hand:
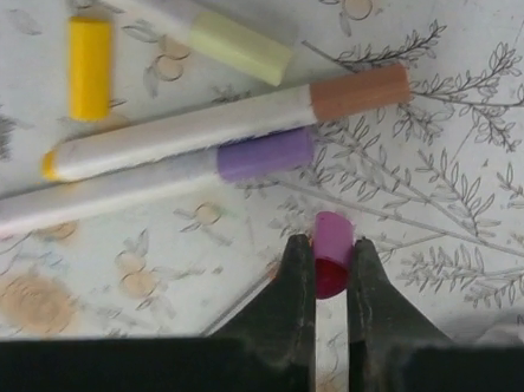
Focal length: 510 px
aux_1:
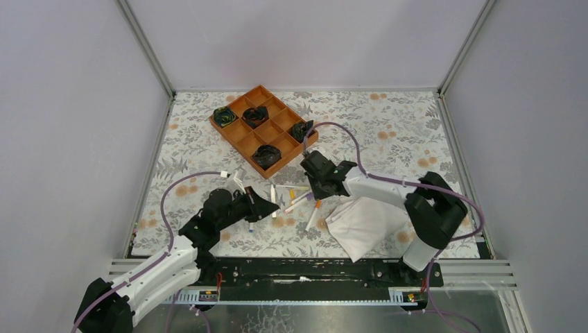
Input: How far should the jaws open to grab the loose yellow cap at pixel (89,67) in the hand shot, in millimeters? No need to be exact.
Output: approximately 13 millimeters
